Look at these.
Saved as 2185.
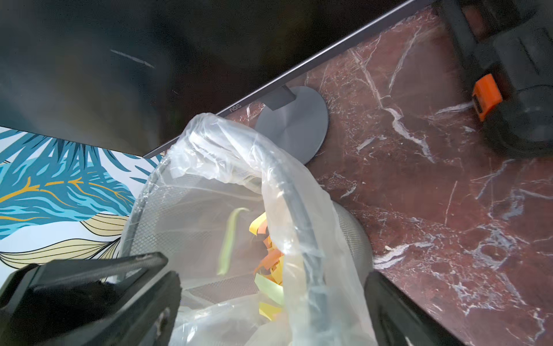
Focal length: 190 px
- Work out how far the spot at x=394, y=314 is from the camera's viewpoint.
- The spot at x=394, y=314 lies at roughly 75 mm from the camera.
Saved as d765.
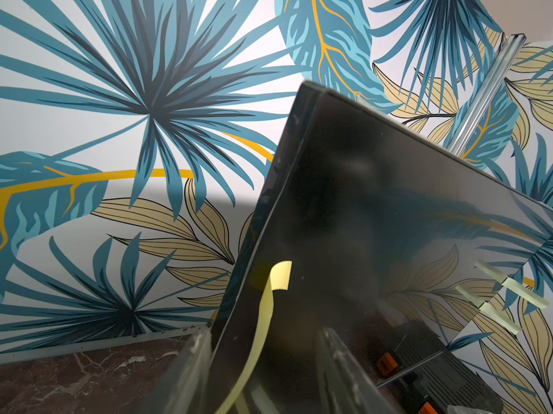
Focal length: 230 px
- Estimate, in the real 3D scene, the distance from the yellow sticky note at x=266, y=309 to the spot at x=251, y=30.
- Going straight from the yellow sticky note at x=266, y=309 to the spot at x=251, y=30 covers 442 mm.
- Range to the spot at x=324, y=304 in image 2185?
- The spot at x=324, y=304 in image 2185 appears at a camera distance of 85 mm.
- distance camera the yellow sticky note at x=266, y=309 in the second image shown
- The distance between the lens and the yellow sticky note at x=266, y=309 in the second image shown is 119 mm.
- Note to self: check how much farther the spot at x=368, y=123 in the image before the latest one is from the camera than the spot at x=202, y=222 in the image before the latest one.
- The front-to-back separation from the spot at x=202, y=222 in the image before the latest one back to the spot at x=368, y=123 in the image before the latest one is 82 mm.
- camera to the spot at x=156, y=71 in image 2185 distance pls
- Measured from the camera, the spot at x=156, y=71 in image 2185 is 232 mm away.
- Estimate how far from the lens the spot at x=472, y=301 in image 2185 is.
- The spot at x=472, y=301 in image 2185 appears at a camera distance of 238 mm.
